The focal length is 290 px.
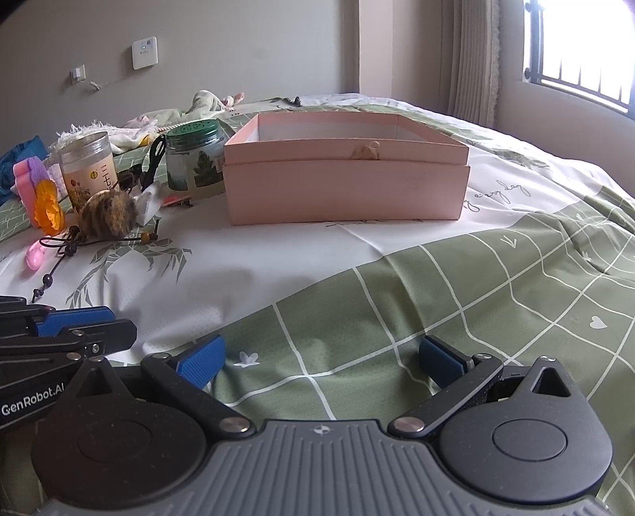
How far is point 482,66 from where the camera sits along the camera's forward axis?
1281 millimetres

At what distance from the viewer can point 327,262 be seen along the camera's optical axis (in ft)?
0.576

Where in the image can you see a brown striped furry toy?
[109,216]

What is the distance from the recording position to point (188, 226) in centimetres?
24.1

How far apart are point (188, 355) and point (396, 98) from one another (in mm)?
1930

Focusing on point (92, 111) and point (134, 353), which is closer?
point (134, 353)

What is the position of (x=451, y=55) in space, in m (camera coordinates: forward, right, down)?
(1.458, 0.860, -1.403)

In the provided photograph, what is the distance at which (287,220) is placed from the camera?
9.15 inches

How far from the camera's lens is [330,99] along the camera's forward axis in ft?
3.683

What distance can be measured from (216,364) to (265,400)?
28 mm

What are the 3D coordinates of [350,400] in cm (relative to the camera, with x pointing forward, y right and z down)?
(12.5, 1.3, 6.1)

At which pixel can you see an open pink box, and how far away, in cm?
[345, 191], 22.2 cm

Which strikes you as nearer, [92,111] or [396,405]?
[396,405]

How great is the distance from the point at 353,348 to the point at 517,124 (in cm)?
184.1

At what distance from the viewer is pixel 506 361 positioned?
12.7 centimetres

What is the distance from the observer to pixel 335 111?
14.01 inches

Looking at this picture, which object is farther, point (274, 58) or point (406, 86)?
point (406, 86)

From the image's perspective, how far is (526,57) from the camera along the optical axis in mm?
1075

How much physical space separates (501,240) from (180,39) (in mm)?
1644
